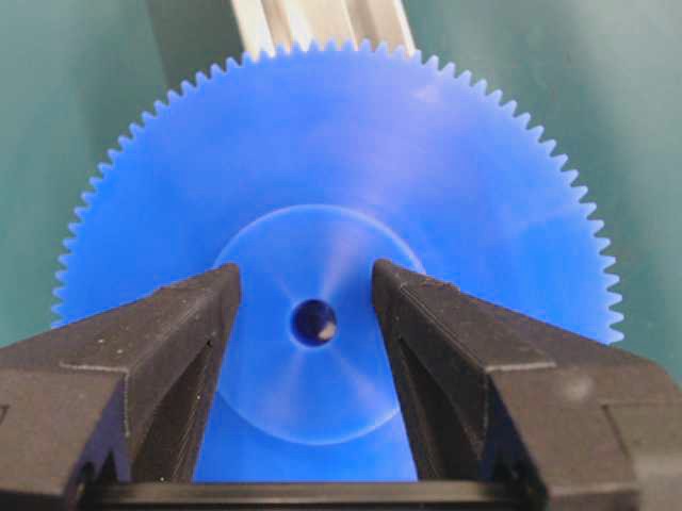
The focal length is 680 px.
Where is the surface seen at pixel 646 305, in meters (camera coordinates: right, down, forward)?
(0.108, 0.018, 0.230)

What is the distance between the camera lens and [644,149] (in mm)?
229

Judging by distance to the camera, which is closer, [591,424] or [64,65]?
[591,424]

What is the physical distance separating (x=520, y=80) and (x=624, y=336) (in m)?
0.096

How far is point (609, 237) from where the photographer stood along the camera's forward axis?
23.0 cm

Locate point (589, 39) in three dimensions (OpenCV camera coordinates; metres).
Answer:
(0.090, -0.073, 0.234)

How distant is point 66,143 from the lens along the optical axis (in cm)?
28.1

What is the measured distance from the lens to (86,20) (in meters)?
0.277

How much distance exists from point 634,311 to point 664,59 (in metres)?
0.086

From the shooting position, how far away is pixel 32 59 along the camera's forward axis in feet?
0.929

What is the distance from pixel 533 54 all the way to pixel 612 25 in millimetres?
28

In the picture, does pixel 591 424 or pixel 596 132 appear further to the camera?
pixel 596 132

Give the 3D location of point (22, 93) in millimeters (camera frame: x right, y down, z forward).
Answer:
(-129, -67, 284)

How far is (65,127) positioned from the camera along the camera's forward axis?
0.281 metres

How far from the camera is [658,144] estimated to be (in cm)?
22.8

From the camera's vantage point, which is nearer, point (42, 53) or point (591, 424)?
point (591, 424)

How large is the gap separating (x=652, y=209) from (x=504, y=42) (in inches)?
3.04

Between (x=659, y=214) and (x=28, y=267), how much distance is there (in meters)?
0.247

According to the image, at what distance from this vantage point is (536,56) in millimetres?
238

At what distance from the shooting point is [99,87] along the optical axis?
277 millimetres

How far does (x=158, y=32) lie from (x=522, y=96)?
14.4cm
